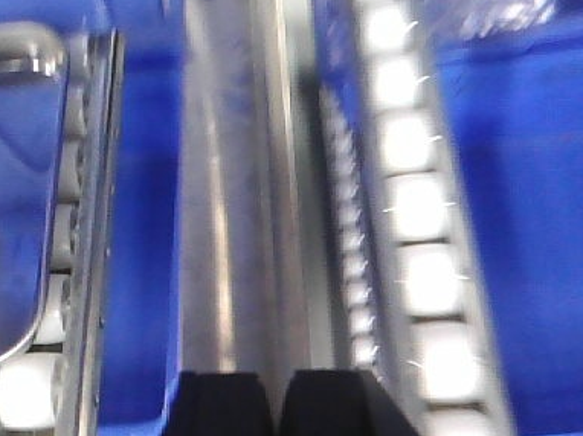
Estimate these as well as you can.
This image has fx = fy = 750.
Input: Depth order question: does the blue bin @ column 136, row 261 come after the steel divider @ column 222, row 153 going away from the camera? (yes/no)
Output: Yes.
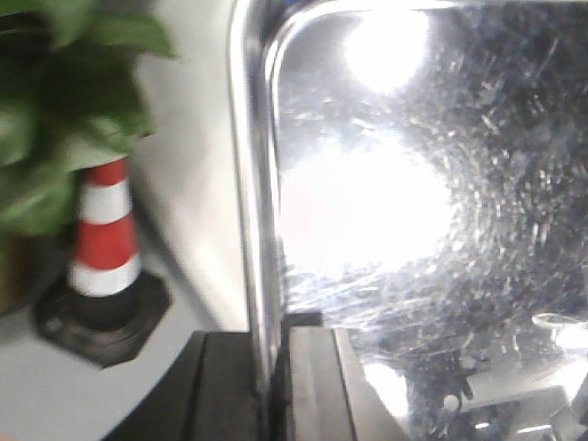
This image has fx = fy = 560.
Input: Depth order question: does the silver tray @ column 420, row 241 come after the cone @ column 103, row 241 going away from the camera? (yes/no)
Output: No.
